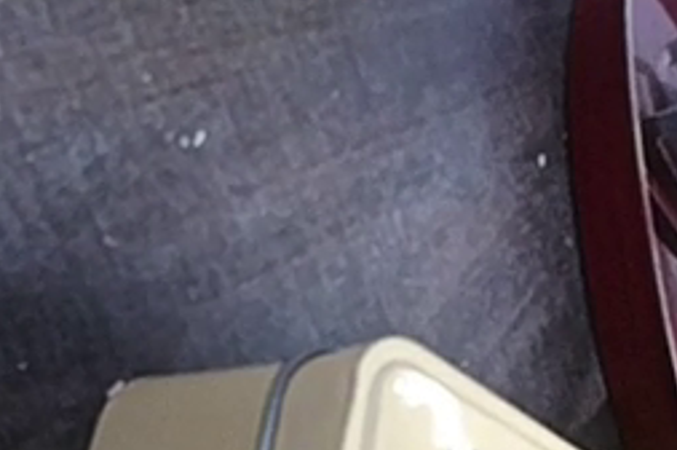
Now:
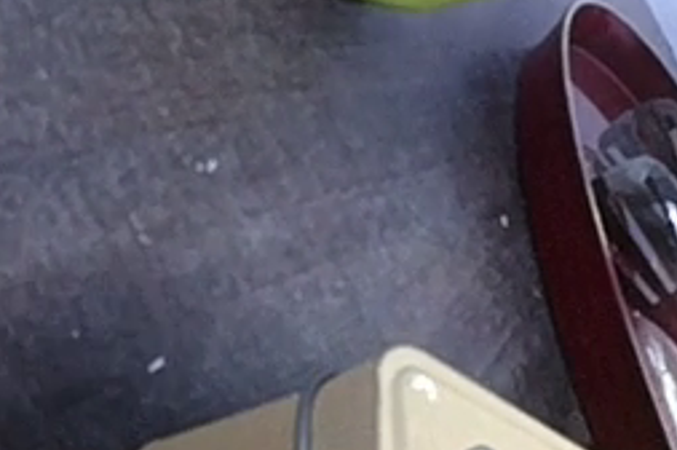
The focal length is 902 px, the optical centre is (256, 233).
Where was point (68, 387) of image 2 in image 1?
[11, 428]
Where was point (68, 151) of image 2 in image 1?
[23, 144]
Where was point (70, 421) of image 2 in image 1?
out of view
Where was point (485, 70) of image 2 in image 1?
out of view
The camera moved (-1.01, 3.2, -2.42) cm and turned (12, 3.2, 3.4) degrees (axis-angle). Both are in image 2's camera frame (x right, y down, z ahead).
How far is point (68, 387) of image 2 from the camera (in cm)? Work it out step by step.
Match in image 1: (11, 428)
Lens distortion: too large to triangulate
Depth by eye ~ 14.0 cm
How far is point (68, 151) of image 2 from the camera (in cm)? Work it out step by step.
Match in image 1: (23, 144)
Lens distortion: small
With the camera's turn undone = (23, 144) rotated by (-12, -3.2, -3.4) degrees = (-32, 349)
Disparity in y = 349 - 151 = 198 px
Pixels from centre = 349 - 233 = 116 px
Depth = (focal length * move down - pixels from centre * move ahead) / disparity = (902 * 3.2 - 116 * (-2.42)) / 198 = (2886.4 - (-280.72)) / 198 = 3167.12 / 198 = 16.0 cm
